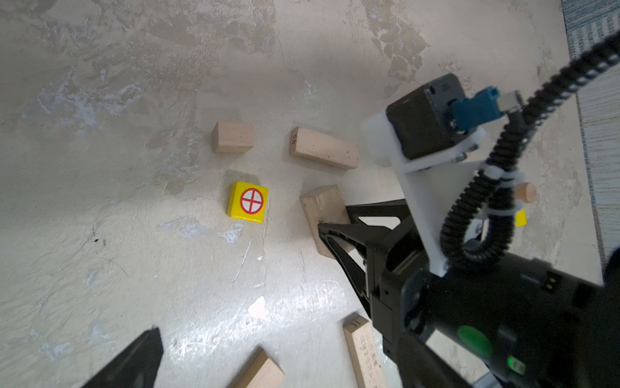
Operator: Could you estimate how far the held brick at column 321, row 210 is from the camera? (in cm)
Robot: Seen from the camera, the held brick at column 321, row 210 lies at a depth of 23.3 centimetres.
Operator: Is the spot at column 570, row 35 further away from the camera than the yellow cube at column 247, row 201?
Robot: yep
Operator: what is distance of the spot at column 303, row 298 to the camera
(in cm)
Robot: The camera sees the spot at column 303, row 298 at a depth of 25.4 centimetres.
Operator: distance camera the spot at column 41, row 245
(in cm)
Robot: From the lens, the spot at column 41, row 245 is about 15.3 centimetres away.
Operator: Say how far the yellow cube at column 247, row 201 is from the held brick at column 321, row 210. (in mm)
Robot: Going straight from the yellow cube at column 247, row 201 to the held brick at column 321, row 210 covers 69 millimetres.
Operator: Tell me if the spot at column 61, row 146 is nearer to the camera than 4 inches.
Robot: nope
